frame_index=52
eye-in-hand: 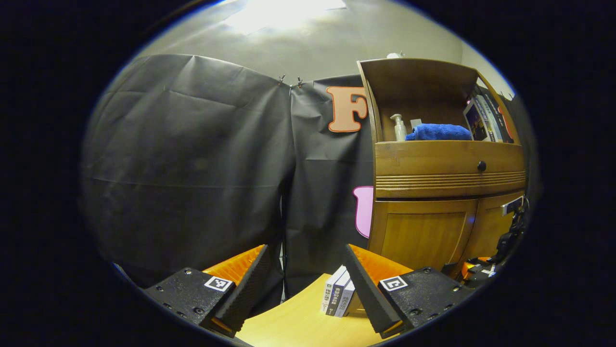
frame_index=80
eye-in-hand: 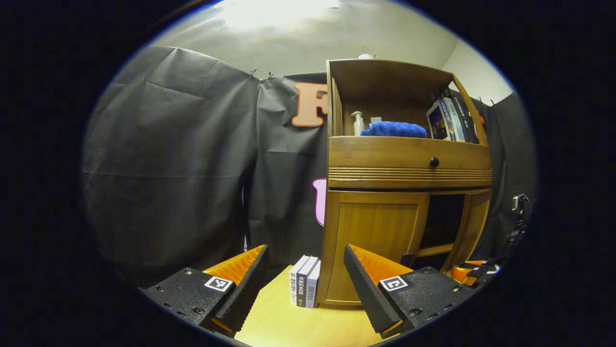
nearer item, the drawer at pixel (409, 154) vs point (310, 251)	The drawer at pixel (409, 154)
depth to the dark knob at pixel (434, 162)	28 cm
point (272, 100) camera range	80 cm
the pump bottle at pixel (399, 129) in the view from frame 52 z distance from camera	48 cm
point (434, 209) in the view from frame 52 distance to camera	25 cm
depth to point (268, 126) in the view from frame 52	65 cm
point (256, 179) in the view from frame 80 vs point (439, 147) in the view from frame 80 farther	Point (256, 179) in the view from frame 80
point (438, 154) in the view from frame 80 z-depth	29 cm
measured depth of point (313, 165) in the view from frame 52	71 cm
